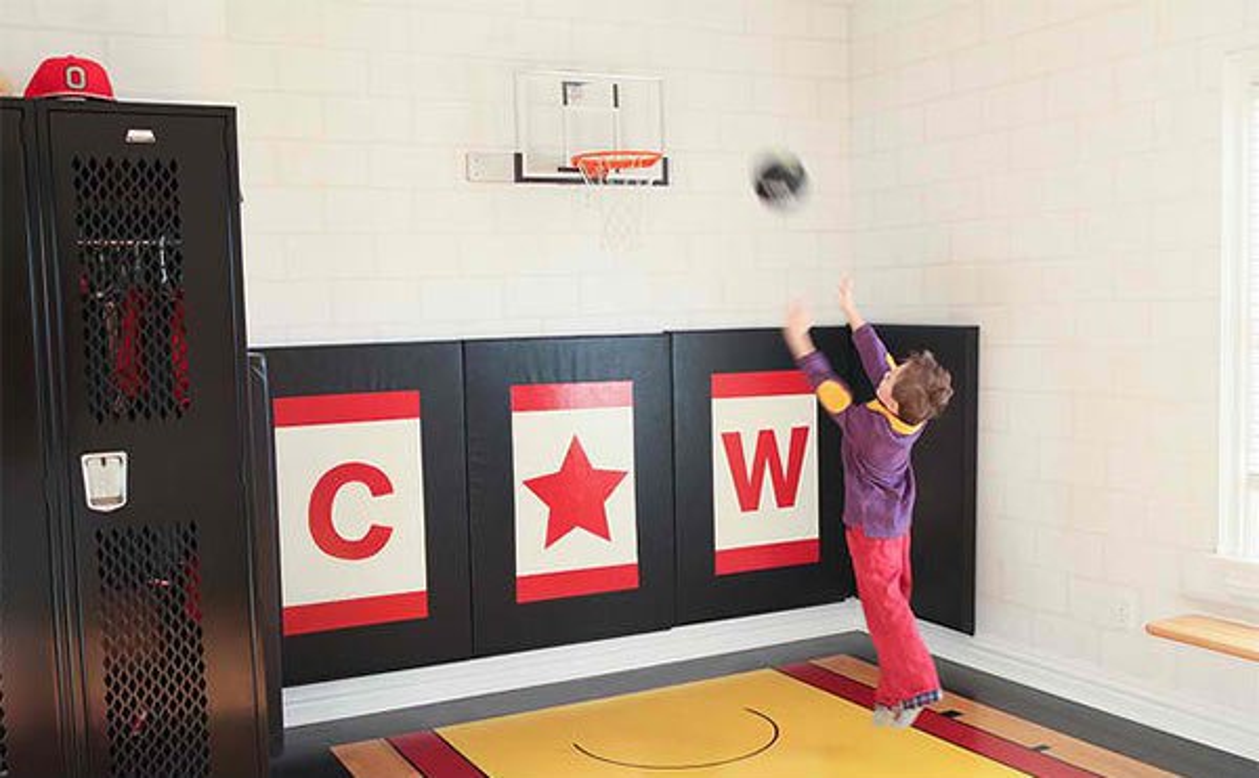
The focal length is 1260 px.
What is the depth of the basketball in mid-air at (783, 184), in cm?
586.7
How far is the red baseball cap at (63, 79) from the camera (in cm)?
331.6
